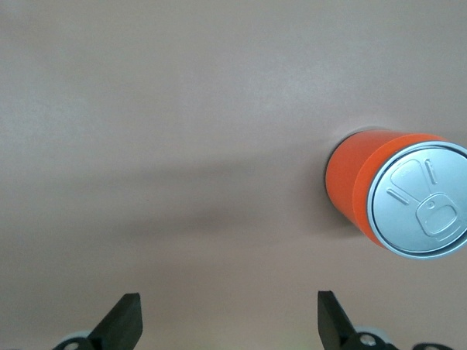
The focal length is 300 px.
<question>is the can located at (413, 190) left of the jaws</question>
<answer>No.</answer>
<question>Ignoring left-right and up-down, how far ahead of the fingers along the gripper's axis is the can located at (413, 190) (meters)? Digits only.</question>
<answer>0.234</answer>
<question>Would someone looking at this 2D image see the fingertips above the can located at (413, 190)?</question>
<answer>No.</answer>
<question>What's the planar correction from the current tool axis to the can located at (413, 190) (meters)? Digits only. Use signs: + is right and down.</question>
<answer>[0.231, -0.029]</answer>
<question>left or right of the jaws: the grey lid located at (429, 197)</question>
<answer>right</answer>
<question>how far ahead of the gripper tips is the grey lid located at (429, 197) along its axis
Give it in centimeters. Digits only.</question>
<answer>23.4</answer>
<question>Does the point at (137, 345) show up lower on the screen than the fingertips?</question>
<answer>Yes.</answer>
